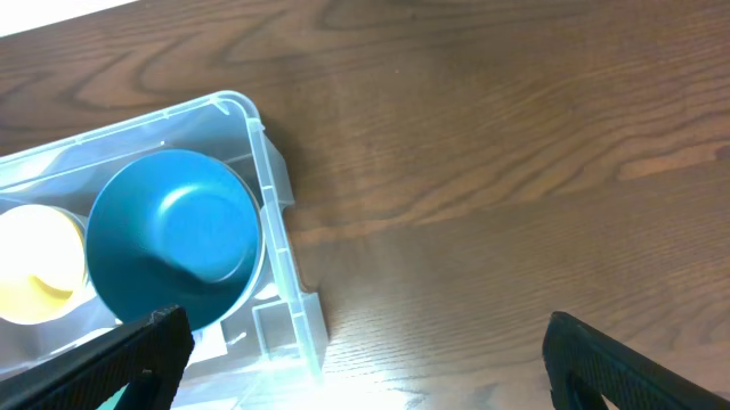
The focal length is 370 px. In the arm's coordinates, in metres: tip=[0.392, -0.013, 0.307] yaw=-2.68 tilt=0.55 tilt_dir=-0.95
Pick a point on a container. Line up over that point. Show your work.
Container: at (254, 368)
Where the gripper would land: (390, 267)
Gap right in the image ≈ -0.151 m
Gap up in the image ≈ -0.115 m
Image right, in the arm's axes = (cos(yaw), sin(yaw)) = (cos(-2.68), sin(-2.68)) = (-0.895, -0.445)
Image up, in the arm's axes = (-sin(yaw), cos(yaw)) = (0.445, -0.895)
Move = gap right * image right + gap up * image up = -0.151 * (-0.895, -0.445) + (-0.115) * (0.445, -0.895) = (0.084, 0.170) m
Target = tip + move = (0.392, -0.013) + (0.084, 0.170) = (0.476, 0.157) m
Distance to move = sqrt(0.084^2 + 0.170^2) = 0.190 m
Lined up already (within 0.02 m)? 0.190 >= 0.02, so no
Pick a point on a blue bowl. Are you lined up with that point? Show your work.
Blue bowl: at (176, 239)
Where the gripper would land: (390, 267)
Gap right in the image ≈ -0.229 m
Gap up in the image ≈ 0.028 m
Image right, in the arm's axes = (cos(yaw), sin(yaw)) = (cos(-2.68), sin(-2.68)) = (-0.895, -0.445)
Image up, in the arm's axes = (-sin(yaw), cos(yaw)) = (0.445, -0.895)
Move = gap right * image right + gap up * image up = -0.229 * (-0.895, -0.445) + 0.028 * (0.445, -0.895) = (0.217, 0.077) m
Target = tip + move = (0.392, -0.013) + (0.217, 0.077) = (0.609, 0.064) m
Distance to move = sqrt(0.217^2 + 0.077^2) = 0.230 m
Lined up (within 0.02 m)? 0.230 >= 0.02, so no
